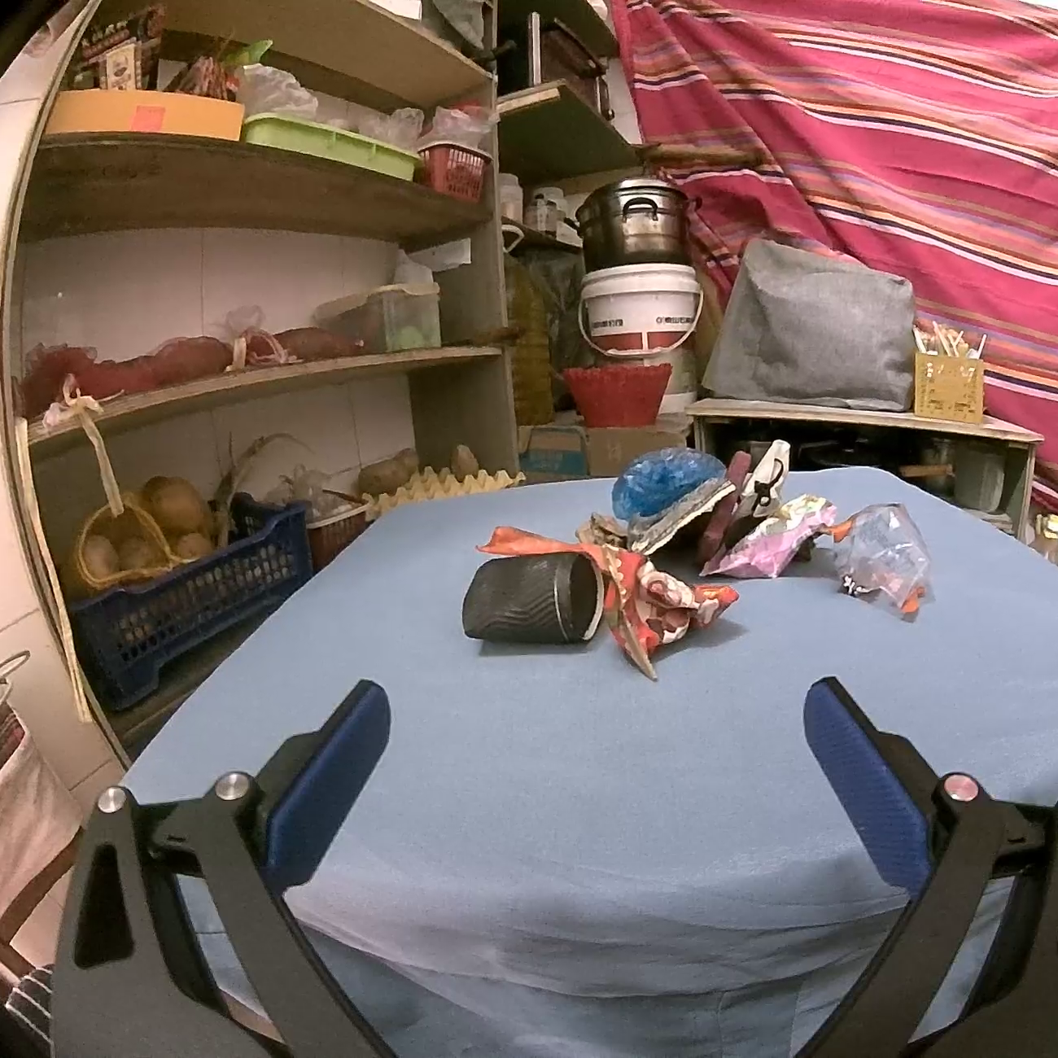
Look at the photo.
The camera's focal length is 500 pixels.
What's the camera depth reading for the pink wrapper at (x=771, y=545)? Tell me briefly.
It's roughly 37.7 cm from the lens.
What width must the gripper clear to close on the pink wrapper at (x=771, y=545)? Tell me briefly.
The pink wrapper at (x=771, y=545): about 3.9 cm.
